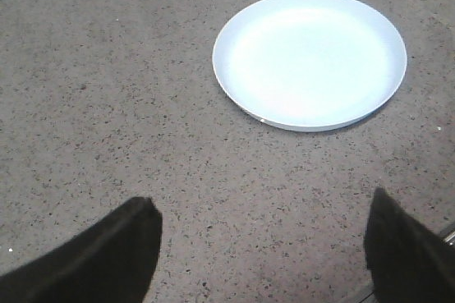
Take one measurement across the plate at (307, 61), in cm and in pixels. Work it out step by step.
Actual size ~ 18.1 cm
Edges: (213, 61), (406, 61)
Apparent size = 406 - 213 = 193 px
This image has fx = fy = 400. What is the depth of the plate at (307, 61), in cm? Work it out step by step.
Distance = focal length * actual size / apparent size = 400 * 18.1 / 193 = 37.5 cm
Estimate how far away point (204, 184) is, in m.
0.328
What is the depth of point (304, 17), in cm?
43.7
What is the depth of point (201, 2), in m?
0.471
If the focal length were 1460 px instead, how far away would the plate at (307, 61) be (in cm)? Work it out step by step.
Distance = focal length * actual size / apparent size = 1460 * 18.1 / 193 = 136.9 cm
